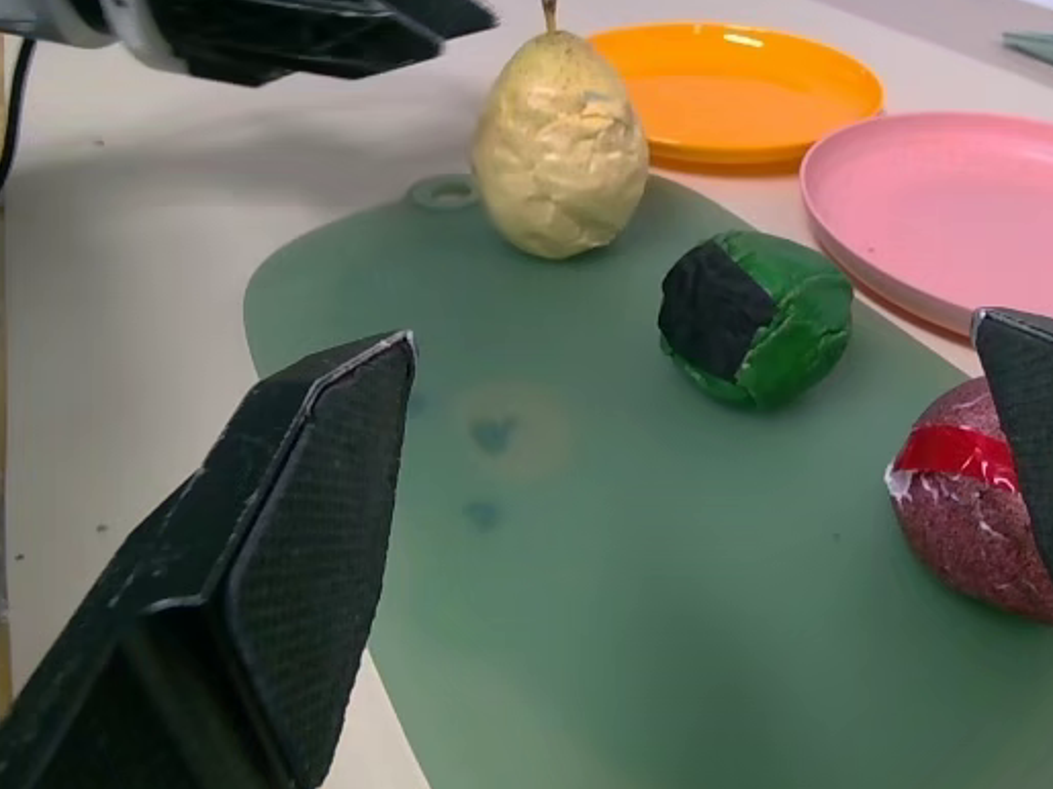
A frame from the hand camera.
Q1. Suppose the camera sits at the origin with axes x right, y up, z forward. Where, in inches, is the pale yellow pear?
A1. (-0.8, 2.2, 11.7)

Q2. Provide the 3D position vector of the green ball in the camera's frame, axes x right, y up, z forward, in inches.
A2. (1.6, -0.2, 9.3)

